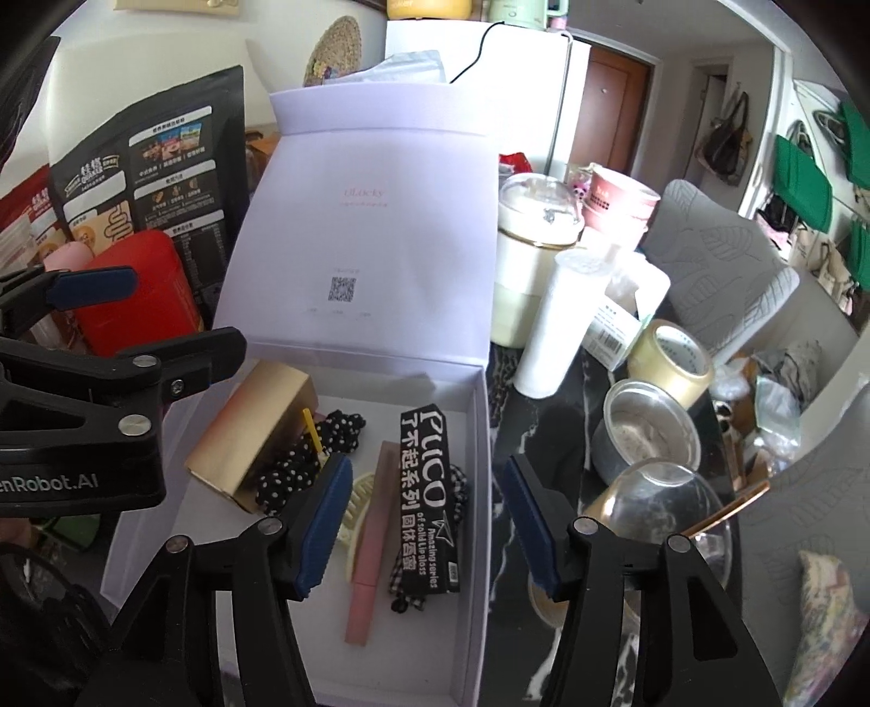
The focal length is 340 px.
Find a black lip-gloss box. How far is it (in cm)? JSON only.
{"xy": [430, 568], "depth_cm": 15.1}
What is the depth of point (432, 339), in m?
0.235
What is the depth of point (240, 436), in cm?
18.2
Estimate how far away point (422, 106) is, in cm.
23.7
